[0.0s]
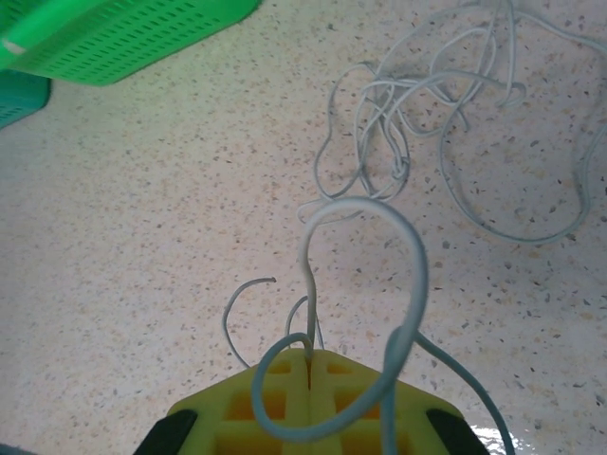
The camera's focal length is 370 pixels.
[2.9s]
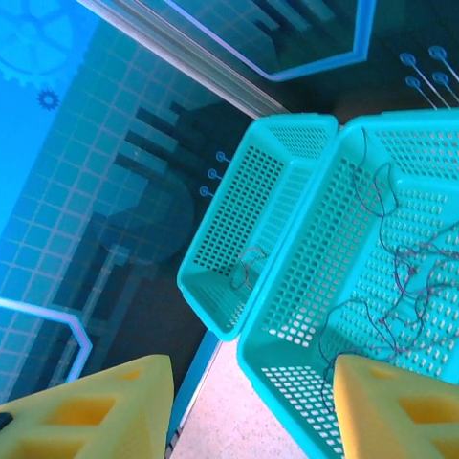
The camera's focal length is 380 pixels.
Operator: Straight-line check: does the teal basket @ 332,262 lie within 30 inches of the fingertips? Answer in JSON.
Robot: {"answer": true}
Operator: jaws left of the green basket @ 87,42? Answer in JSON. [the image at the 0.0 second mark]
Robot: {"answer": false}
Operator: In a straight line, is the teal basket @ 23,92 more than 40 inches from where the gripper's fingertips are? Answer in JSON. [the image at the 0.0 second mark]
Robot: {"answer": false}
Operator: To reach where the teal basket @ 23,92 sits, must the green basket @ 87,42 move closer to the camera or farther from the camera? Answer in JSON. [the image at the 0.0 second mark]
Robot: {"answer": "farther"}
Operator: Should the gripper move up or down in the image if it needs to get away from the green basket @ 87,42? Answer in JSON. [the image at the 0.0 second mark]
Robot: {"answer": "down"}
